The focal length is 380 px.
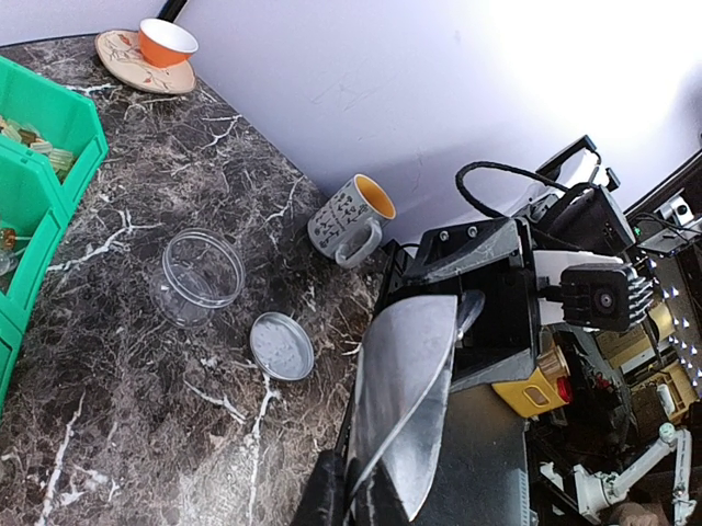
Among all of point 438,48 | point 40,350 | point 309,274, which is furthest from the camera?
point 438,48

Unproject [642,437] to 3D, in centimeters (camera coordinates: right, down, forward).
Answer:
(375.1, 216.5, 330.4)

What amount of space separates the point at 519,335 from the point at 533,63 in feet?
2.01

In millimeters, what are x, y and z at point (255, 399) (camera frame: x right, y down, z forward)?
(-89, 137, 360)

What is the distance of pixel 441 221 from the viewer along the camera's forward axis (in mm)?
781

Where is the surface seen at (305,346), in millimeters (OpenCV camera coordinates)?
(-44, 99, 445)

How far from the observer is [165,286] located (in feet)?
1.18

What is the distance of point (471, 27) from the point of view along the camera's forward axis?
570 millimetres

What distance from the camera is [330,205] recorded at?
0.56 m

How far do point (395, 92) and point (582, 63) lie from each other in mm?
381

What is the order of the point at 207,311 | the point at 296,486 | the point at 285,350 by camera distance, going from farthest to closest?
the point at 285,350 → the point at 207,311 → the point at 296,486

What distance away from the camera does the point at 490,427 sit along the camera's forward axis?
2.148ft

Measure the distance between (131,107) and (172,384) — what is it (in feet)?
1.34

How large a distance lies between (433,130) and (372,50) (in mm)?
197

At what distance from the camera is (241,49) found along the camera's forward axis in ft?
2.24

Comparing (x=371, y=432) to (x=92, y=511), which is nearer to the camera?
(x=371, y=432)

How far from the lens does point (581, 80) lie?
561mm

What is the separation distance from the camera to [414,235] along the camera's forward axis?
2.666 feet

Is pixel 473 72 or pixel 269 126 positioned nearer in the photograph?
pixel 473 72

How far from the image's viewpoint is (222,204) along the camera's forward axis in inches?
19.60

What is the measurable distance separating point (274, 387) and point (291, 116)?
56.6 centimetres

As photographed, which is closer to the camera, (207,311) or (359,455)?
(359,455)

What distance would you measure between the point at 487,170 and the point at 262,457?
0.64m
